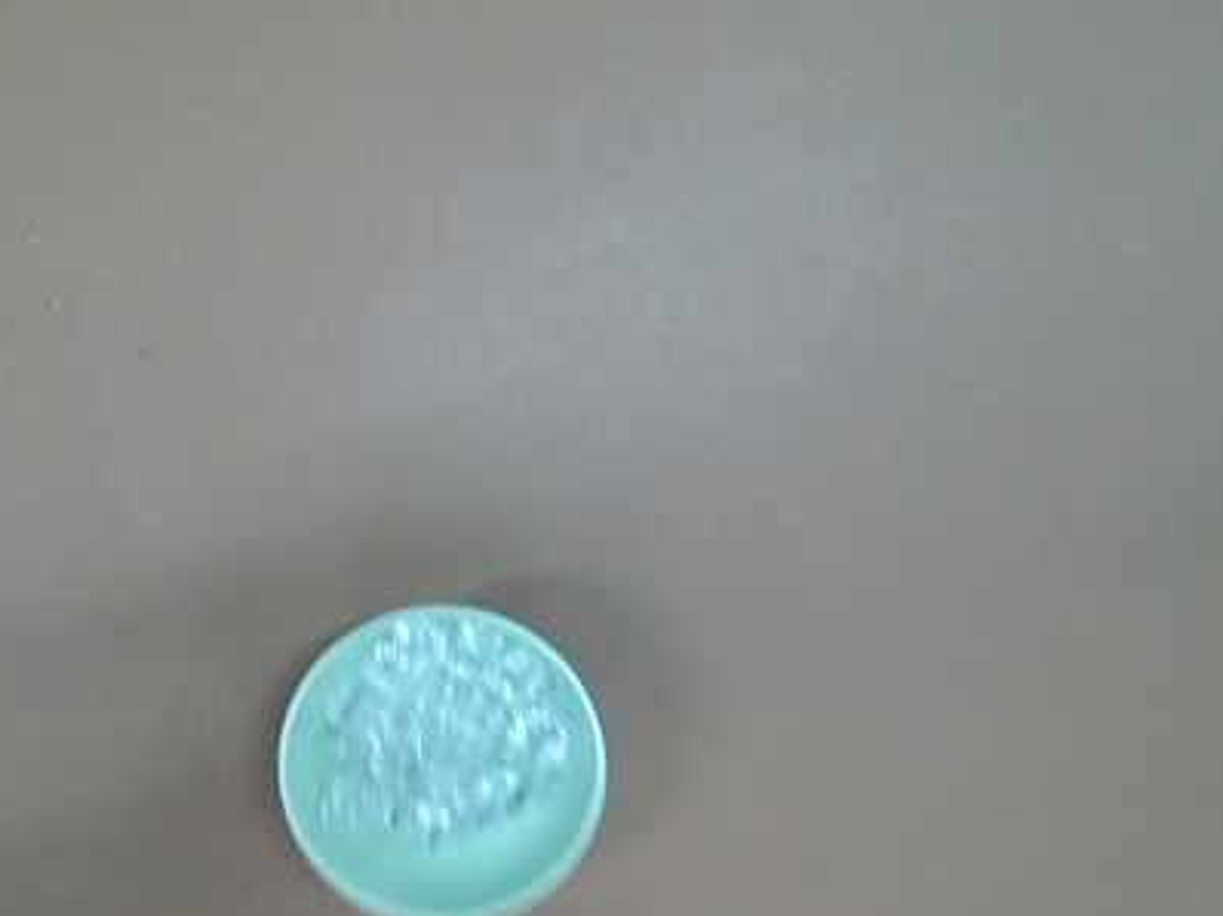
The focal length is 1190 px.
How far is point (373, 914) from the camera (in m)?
0.52
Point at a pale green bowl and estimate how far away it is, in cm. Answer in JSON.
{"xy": [480, 880], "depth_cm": 51.6}
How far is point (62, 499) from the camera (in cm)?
52.4
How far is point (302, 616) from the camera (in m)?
0.53
